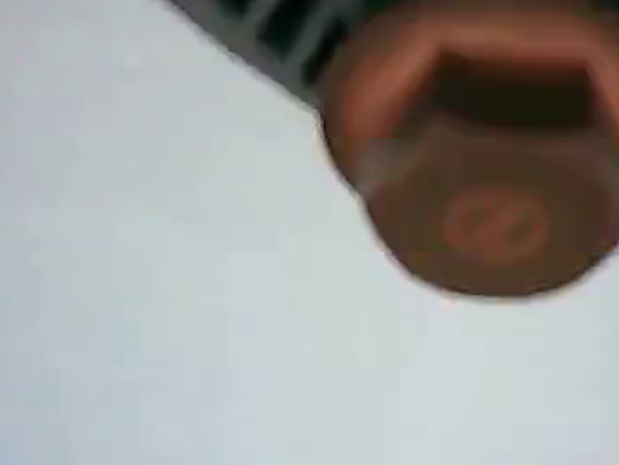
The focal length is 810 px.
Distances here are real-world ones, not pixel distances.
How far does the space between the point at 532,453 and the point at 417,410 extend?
31 millimetres

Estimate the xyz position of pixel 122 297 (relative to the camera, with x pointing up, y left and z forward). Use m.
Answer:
(-0.016, 0.046, 0.195)

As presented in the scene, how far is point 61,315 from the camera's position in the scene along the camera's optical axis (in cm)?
19.6

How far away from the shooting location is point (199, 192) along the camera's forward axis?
0.190 m

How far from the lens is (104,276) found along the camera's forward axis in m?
0.194

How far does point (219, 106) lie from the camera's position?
187mm

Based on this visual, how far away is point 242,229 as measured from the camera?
19.1cm

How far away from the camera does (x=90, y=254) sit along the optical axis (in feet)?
0.633

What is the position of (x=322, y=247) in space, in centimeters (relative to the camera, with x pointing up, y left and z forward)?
(-0.4, -0.3, 19.2)

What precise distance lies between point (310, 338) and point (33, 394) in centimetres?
7.2

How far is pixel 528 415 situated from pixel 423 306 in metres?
0.039

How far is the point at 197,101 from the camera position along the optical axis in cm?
18.7

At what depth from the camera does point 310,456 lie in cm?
20.1

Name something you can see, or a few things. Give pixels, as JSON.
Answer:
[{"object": "copper bolt", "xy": [498, 149]}]

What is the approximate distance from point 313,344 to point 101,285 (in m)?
0.054
